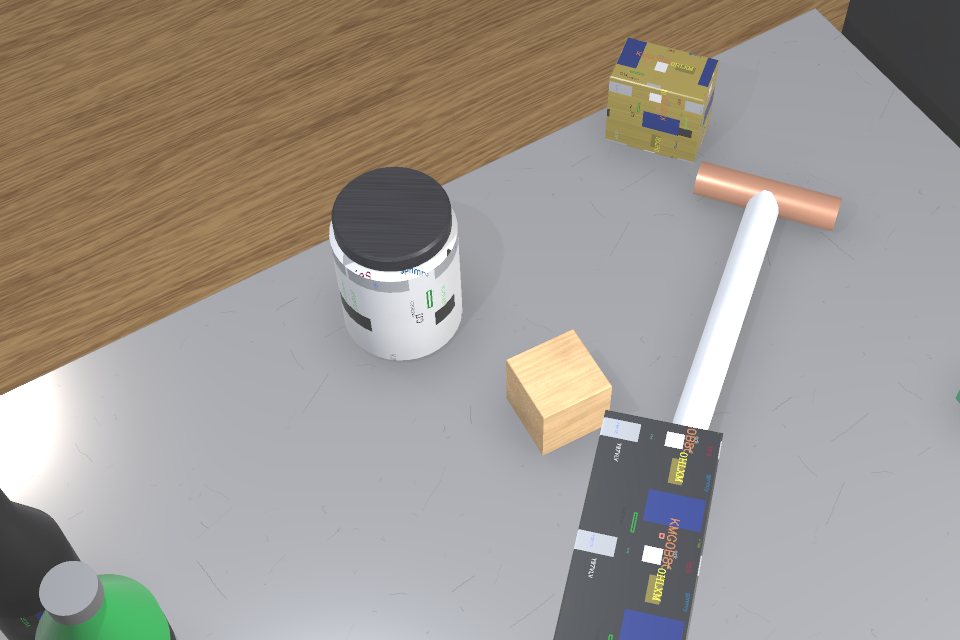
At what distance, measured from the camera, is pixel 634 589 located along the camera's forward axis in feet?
1.996

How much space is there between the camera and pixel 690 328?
3.457 feet

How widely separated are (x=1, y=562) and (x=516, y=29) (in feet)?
5.236

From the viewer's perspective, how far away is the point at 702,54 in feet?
7.191

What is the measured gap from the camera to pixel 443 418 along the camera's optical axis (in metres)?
1.016

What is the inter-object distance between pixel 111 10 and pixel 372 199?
146.2 cm

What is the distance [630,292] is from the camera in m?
1.073

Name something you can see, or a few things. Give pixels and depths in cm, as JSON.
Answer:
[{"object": "hammer", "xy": [741, 272], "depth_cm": 105.0}, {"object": "jar", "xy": [397, 262], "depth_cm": 94.2}]

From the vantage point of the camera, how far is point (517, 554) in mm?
957

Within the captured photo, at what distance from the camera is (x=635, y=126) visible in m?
1.129

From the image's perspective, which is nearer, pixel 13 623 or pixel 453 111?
pixel 13 623

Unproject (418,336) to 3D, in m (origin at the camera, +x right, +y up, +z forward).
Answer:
(-0.044, -0.012, 1.014)

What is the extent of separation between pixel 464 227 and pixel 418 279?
0.528 ft

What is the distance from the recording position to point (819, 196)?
108.6cm

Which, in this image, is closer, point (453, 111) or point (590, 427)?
point (590, 427)

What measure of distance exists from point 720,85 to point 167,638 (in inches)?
25.91

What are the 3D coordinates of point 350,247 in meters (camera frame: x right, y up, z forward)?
(-0.086, 0.048, 0.947)

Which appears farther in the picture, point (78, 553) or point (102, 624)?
point (78, 553)
